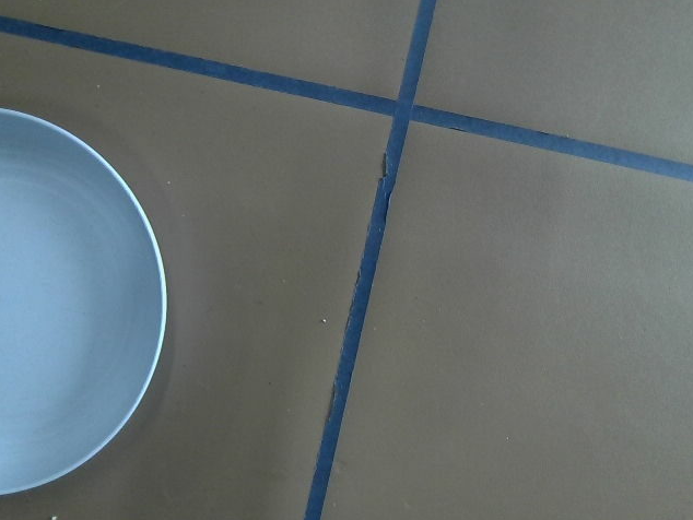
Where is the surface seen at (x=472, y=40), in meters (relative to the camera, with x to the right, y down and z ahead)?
(0.079, -0.137, 0.316)

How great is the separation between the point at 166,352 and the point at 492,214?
22.4cm

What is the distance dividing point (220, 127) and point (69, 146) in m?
0.087

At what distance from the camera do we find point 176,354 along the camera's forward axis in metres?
0.321

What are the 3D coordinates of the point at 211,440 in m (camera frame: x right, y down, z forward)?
(-0.086, 0.115, 0.322)

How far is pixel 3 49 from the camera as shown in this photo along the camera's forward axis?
1.046 ft

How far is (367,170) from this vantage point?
318 mm

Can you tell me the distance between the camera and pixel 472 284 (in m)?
0.319

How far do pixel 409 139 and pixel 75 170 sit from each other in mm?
204

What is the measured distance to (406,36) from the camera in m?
0.316

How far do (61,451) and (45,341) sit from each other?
0.222 feet

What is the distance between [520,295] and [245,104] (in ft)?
0.693

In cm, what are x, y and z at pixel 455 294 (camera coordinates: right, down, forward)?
(6.9, 2.2, 31.9)

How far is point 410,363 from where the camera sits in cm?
32.0

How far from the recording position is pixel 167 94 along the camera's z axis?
1.044 feet

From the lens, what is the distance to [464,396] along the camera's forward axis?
12.60 inches

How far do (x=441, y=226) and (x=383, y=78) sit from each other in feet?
0.329

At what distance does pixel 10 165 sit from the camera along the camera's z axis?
12.25 inches
